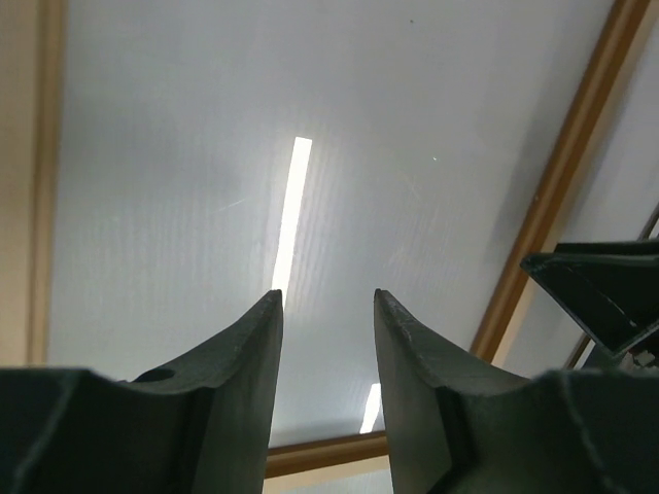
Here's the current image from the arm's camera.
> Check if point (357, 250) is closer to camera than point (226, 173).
No.
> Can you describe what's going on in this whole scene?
A black two-fingered gripper is held over a flat, smooth grey surface bordered by brown wooden strips on the left, right and bottom. Bright white streaks, which look like reflected light, show on the surface along with a few faint marks. Another angular black part reaches in from the right side.
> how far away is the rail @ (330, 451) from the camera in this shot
0.304 meters.
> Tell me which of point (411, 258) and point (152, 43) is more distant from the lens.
Point (411, 258).
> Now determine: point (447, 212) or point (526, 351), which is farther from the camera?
Point (526, 351).
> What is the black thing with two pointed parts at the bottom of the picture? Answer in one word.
Gripper
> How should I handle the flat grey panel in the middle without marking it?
Hold it by its wooden edges and avoid dragging anything hard across the smooth surface.
